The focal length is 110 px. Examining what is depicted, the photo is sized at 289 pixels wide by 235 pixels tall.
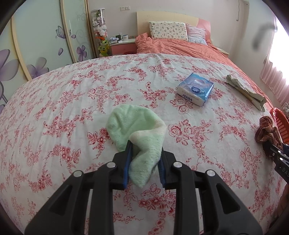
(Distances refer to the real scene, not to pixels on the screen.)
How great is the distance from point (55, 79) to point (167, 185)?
0.404 metres

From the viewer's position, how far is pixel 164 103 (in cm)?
17.6

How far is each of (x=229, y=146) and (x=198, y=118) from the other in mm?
67

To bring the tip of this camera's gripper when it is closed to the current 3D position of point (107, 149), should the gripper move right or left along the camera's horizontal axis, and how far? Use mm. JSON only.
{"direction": "left", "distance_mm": 45}

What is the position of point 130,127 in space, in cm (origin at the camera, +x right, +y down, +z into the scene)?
(-1.5, 1.1, 12.9)

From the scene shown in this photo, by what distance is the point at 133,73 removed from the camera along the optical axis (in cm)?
23.7

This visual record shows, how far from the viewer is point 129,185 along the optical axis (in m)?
0.101

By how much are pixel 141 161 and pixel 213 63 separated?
1.371ft

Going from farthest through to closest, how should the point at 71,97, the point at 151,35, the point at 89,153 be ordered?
the point at 151,35
the point at 71,97
the point at 89,153

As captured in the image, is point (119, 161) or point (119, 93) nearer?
point (119, 161)

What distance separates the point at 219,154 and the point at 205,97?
92 mm

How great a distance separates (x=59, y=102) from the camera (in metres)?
0.186

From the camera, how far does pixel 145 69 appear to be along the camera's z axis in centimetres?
24.8

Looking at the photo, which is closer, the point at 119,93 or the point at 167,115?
the point at 167,115

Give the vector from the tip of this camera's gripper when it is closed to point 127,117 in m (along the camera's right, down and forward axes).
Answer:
(-0.020, -0.035, 0.003)

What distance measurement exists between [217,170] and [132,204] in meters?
0.106

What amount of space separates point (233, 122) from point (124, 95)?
0.663 ft

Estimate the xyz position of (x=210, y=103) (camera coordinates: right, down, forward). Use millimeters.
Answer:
(123, -27, 176)

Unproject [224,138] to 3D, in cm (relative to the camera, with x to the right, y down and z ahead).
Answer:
(12.0, 3.1, 13.2)

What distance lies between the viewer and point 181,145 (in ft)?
0.424

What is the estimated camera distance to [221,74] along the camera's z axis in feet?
0.853

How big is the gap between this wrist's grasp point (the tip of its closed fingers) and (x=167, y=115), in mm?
60

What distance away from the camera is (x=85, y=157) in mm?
119

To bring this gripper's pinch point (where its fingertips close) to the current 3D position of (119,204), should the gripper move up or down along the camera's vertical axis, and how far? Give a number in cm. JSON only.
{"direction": "down", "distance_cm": 5.4}

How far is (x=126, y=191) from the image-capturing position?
0.316 feet

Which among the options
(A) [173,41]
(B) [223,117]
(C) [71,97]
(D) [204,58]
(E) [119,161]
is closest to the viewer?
(E) [119,161]

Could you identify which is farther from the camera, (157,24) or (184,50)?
(157,24)
